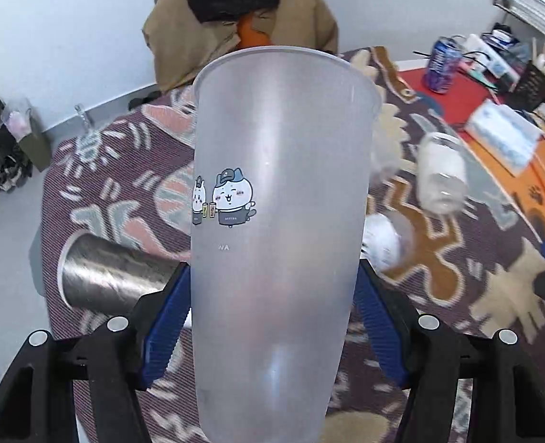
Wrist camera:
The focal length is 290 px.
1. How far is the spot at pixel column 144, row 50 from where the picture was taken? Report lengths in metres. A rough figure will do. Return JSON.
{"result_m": 1.32}
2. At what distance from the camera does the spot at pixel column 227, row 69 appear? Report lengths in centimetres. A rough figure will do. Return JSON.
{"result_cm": 10}
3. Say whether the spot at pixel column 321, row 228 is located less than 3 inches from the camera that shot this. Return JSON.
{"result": false}
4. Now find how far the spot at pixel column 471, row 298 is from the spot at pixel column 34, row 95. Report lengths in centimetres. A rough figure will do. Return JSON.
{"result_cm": 196}
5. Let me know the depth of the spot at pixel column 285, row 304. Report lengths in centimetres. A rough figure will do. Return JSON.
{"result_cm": 10}
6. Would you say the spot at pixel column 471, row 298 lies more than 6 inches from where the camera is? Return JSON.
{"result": true}
